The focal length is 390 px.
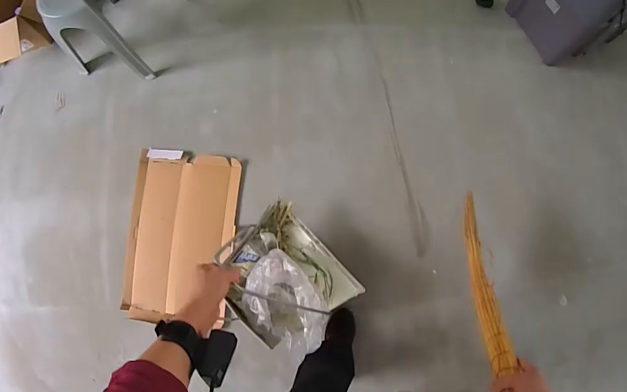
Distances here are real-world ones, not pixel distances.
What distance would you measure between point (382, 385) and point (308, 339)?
0.394m

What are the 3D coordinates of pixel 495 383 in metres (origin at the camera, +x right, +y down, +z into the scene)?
(0.282, 0.290, 0.512)

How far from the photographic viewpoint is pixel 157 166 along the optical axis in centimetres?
127.9

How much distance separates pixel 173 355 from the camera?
1.336 feet

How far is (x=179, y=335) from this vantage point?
16.86 inches

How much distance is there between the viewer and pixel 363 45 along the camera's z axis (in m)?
1.342

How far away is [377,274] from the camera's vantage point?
119.8 centimetres

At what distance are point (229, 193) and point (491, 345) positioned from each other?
3.029 feet

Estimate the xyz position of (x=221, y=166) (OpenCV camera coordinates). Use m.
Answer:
(-0.302, -0.097, 1.260)

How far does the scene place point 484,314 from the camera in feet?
2.215

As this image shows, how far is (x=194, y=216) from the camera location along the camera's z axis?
1.252 meters

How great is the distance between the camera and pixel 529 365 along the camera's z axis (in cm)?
49.1

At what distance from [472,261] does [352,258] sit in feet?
1.491

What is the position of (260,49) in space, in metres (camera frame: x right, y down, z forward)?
(-0.201, -0.538, 1.357)

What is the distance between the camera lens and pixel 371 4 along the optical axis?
1.363 meters

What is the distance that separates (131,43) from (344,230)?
3.636 feet

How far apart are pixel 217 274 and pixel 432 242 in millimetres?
848

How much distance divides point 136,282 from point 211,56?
843mm
